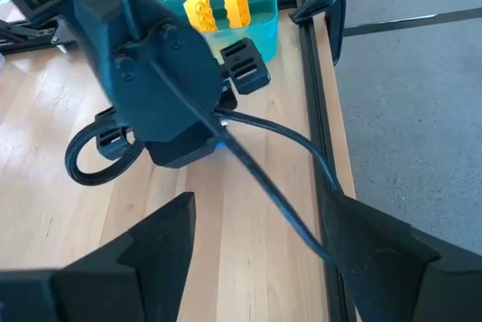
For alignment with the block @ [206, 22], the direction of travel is left.
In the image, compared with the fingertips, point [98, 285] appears lower.
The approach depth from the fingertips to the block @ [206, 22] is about 33.6 centimeters.
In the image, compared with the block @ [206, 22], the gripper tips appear lower.
